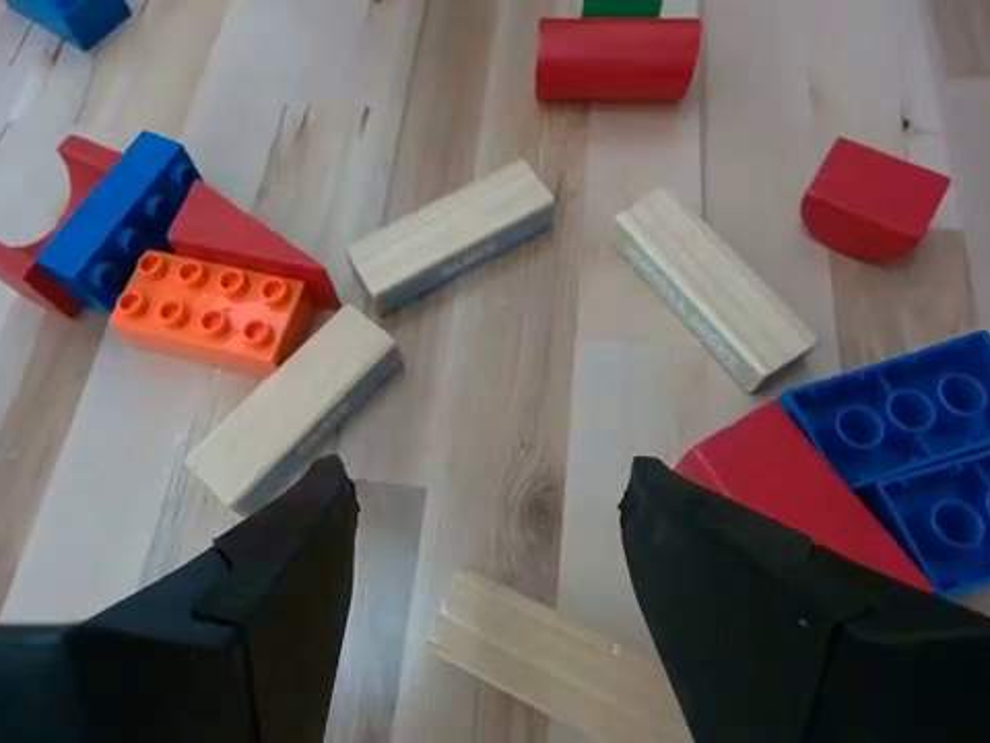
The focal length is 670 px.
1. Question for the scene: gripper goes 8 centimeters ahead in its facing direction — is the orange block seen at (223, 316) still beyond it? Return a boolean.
true
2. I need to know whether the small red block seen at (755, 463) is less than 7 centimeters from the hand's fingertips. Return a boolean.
false
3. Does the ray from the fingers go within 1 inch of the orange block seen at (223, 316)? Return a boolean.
false
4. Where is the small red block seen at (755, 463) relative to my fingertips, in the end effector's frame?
right: 7.9 centimeters, down: 2.8 centimeters, forward: 6.5 centimeters
